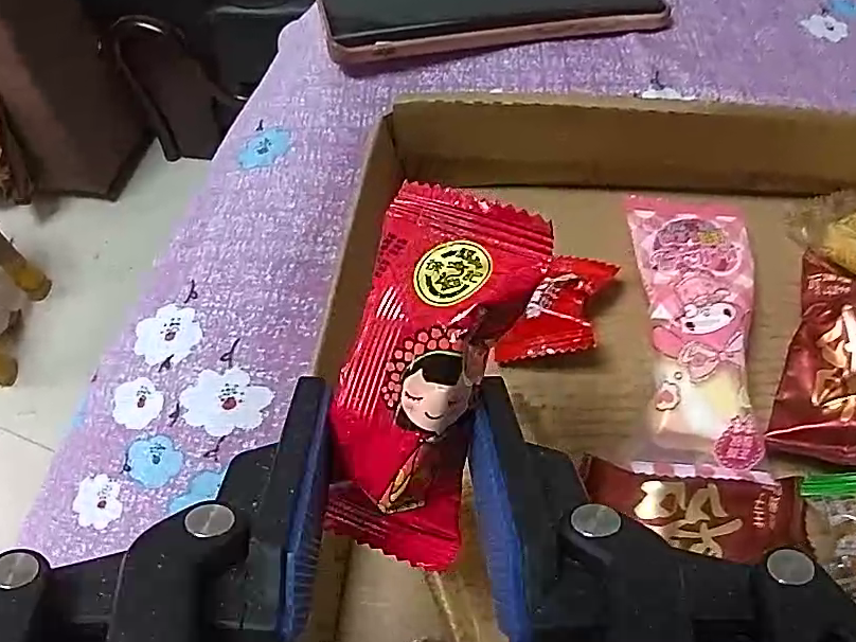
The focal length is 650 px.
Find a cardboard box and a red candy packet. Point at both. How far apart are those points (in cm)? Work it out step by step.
Cardboard box: at (562, 157), depth ~ 21.5 cm
Red candy packet: at (461, 262), depth ~ 10.8 cm
Offset in the image plane ~ 5.4 cm
Depth offset = 21.5 - 10.8 = 10.7 cm
Straight-line distance = sqrt(offset in the image plane**2 + depth offset**2) = sqrt(5.4**2 + 10.7**2) = 12.0 cm
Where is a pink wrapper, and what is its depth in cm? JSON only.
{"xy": [691, 252], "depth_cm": 18.2}
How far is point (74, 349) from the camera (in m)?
1.153
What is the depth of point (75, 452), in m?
0.185
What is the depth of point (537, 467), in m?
0.089
